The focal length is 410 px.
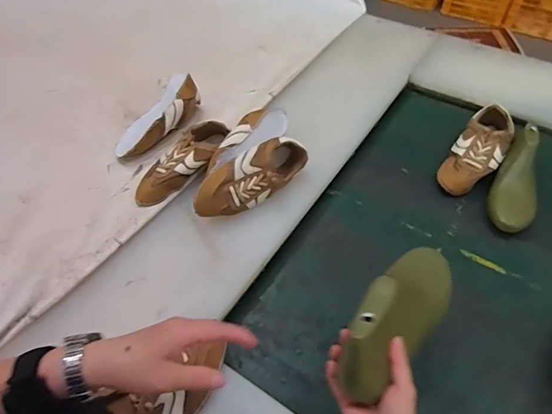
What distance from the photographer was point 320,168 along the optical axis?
860 mm

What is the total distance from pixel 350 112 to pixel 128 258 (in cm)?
60.8

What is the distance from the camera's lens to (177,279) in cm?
69.5

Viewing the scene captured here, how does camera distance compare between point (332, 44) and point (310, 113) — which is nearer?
point (310, 113)

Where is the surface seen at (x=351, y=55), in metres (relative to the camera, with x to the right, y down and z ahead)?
(0.211, -0.422, 1.147)

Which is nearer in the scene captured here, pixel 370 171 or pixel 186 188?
pixel 186 188

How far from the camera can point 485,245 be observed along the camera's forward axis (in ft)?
2.564

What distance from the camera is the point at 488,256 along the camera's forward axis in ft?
2.520

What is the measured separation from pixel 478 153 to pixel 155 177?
2.191ft

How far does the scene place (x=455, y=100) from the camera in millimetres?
1044

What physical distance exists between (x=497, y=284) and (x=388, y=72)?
0.622 metres

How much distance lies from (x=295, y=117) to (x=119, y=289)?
53.1cm

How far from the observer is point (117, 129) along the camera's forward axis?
92.6cm

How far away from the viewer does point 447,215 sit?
83.0 cm

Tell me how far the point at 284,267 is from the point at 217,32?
0.775 meters

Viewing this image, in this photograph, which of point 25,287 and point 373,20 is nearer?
point 25,287

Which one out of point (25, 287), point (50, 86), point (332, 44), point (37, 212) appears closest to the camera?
point (25, 287)

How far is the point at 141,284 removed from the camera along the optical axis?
0.683 metres

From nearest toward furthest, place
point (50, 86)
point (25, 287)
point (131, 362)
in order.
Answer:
point (131, 362) < point (25, 287) < point (50, 86)

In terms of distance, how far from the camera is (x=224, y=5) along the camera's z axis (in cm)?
128.0

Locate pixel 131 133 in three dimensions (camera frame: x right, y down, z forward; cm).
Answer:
(-30.6, -15.7, 86.9)

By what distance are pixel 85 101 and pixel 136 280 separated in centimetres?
58.6

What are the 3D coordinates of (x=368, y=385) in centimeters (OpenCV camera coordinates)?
(9.3, 17.9, 41.3)
